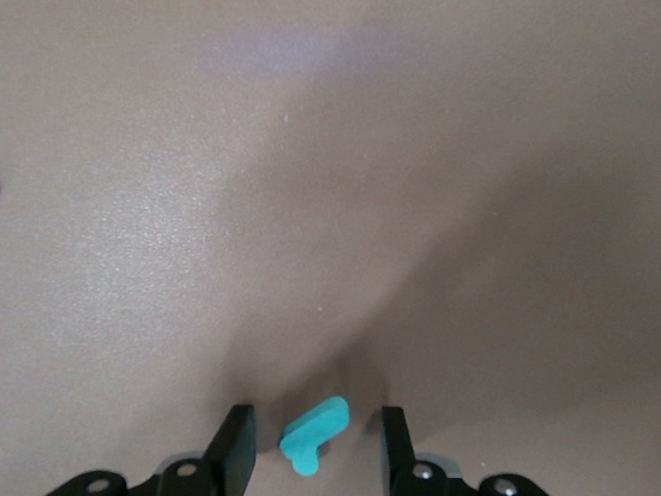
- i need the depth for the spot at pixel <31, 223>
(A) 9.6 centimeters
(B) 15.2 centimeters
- B
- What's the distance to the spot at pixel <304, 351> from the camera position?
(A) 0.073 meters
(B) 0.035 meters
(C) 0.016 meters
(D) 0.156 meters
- D
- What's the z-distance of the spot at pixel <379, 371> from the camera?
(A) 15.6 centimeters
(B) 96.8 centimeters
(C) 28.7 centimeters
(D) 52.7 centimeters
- A
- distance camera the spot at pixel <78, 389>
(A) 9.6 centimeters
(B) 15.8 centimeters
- B
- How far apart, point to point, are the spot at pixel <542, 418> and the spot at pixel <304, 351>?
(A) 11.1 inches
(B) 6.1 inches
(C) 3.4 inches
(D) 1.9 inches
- C
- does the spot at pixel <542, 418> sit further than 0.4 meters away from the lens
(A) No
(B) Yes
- A
